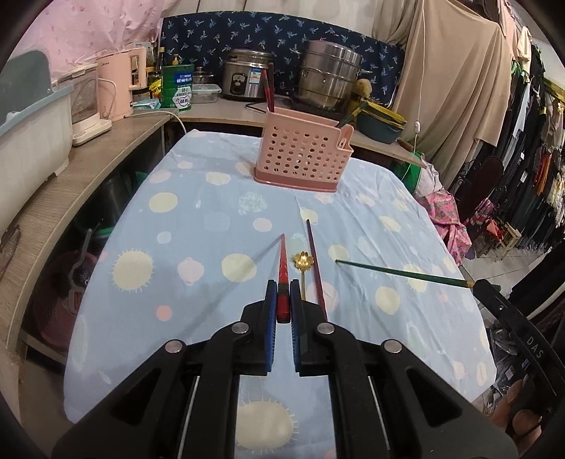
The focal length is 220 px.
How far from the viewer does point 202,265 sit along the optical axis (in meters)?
0.266

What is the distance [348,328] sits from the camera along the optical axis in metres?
0.245

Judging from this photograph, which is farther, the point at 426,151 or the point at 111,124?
the point at 426,151

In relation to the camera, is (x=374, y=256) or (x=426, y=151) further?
(x=426, y=151)

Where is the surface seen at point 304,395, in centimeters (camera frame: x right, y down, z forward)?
(2.2, 17.3, 17.6)

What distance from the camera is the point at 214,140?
527 millimetres

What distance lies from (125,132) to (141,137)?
0.077 metres

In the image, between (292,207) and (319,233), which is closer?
(319,233)

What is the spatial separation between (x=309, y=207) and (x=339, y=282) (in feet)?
0.529

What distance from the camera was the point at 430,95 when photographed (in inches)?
35.50

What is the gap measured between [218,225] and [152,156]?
0.581 meters

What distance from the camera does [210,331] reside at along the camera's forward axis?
0.208 m

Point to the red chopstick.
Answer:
(281,279)

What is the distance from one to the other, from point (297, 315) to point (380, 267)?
290 millimetres

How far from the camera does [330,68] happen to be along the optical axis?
705 mm

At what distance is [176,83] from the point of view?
1.852 feet

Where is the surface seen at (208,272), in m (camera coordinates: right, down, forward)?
(-0.094, 0.055, 0.260)

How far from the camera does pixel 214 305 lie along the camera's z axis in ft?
0.760
